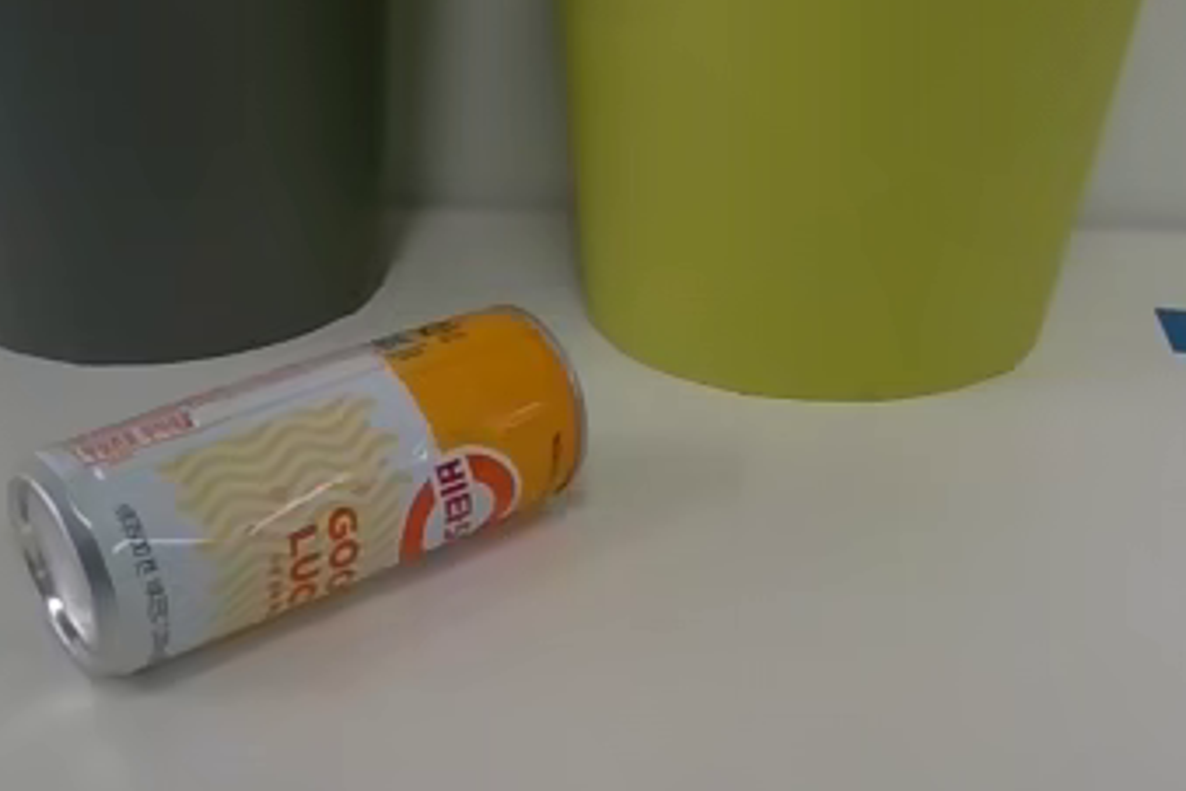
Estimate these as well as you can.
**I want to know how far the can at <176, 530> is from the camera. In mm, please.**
291 millimetres

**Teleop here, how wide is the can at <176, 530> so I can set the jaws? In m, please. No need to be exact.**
0.05 metres

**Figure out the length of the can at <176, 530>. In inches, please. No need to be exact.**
5 inches

